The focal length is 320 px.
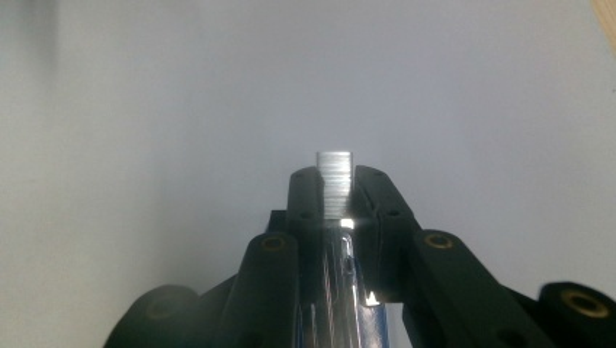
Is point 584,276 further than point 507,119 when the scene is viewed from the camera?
No

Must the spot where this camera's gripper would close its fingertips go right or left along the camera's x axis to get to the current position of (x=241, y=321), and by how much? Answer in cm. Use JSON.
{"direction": "left", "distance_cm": 1.9}

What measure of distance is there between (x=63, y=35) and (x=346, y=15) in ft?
0.623

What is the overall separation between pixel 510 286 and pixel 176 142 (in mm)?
199

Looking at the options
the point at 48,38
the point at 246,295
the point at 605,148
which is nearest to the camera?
the point at 246,295

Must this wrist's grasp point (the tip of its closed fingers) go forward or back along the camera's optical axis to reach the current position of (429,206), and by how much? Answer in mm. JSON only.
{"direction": "forward", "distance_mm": 62}

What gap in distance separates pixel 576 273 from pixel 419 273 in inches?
6.21

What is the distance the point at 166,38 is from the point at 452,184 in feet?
0.663

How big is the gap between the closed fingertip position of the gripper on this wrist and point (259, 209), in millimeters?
72

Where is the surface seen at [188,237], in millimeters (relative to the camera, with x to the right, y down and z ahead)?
(-64, 34, 170)

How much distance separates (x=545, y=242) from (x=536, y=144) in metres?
0.057

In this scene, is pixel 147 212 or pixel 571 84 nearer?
pixel 147 212

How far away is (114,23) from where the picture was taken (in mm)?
212

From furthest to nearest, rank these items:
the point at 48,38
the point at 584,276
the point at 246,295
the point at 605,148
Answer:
the point at 48,38
the point at 605,148
the point at 584,276
the point at 246,295

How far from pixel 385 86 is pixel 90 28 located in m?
0.200

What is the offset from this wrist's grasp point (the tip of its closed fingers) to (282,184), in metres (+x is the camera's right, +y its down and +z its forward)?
(-0.023, 0.000, 0.066)

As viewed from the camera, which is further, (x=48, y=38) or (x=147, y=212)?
(x=48, y=38)

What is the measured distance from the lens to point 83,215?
174mm

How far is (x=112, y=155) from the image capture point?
0.184 meters

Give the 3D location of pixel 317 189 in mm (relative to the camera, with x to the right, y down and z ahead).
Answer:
(3, 4, 90)

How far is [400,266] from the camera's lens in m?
0.073

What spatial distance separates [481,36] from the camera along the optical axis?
0.676 feet

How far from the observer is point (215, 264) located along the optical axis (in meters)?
0.166

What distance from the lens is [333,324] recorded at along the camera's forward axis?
0.353 feet

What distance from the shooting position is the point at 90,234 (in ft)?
0.561

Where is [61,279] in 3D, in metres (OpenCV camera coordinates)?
(-0.129, 0.055, 0.164)

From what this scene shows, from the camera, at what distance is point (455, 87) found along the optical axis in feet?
0.641
